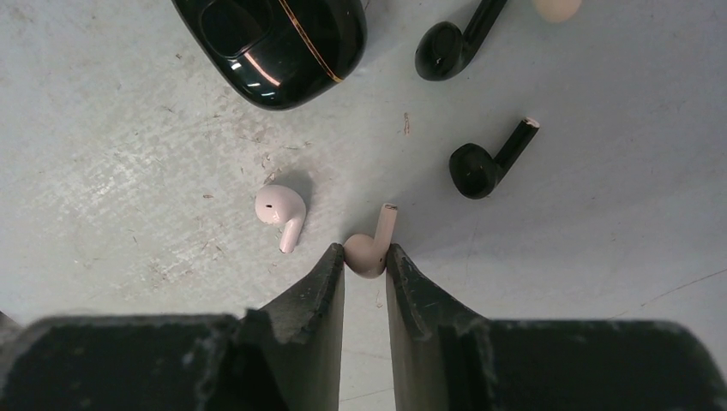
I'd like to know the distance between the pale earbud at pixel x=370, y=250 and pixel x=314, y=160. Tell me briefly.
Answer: Close to 0.041 m.
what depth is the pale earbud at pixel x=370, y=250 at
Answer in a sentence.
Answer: That's 0.145 m.
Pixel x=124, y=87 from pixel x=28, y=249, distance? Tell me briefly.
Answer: ~0.109 m
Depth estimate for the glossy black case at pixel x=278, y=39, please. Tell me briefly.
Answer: Depth: 0.095 m.
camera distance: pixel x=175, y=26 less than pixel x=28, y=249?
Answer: Yes.
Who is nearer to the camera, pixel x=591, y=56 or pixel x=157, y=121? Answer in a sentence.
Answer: It's pixel x=591, y=56.
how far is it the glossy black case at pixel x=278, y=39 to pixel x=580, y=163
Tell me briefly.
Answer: Somewhere around 0.104 m.
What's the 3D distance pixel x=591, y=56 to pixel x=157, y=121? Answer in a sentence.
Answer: They're about 0.146 m apart.
